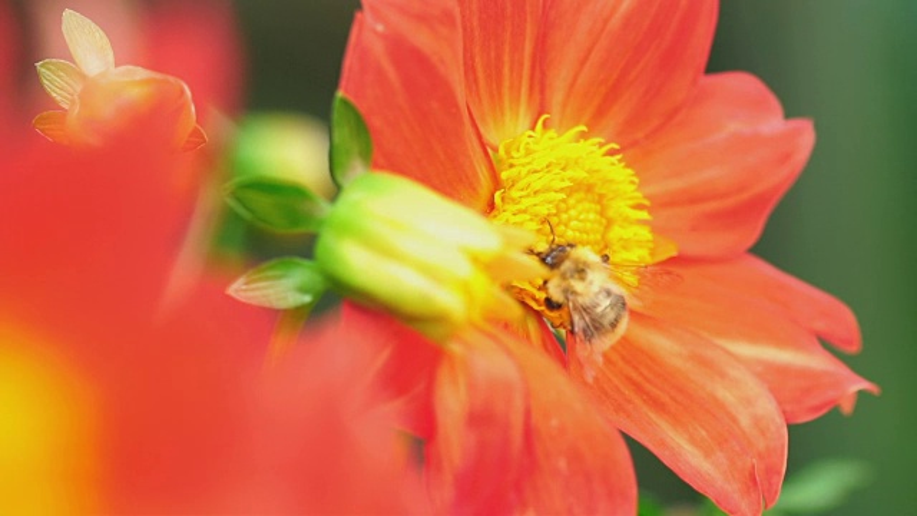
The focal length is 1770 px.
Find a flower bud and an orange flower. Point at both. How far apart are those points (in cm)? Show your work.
Flower bud: pixel (421, 255), depth ≈ 17.3 cm
Orange flower: pixel (112, 96), depth ≈ 17.3 cm
Difference in the image plane ≈ 3.4 cm
Depth difference = 17.3 − 17.3 = 0.0 cm
Straight-line distance = √(difference in the image plane² + depth difference²) = √(3.4² + 0.0²) = 3.4 cm
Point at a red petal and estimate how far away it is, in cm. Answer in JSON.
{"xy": [760, 341], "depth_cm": 22.3}
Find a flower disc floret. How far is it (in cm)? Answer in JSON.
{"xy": [572, 201], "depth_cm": 22.7}
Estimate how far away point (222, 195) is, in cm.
17.8
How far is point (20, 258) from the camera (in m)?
0.134
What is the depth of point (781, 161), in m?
0.244
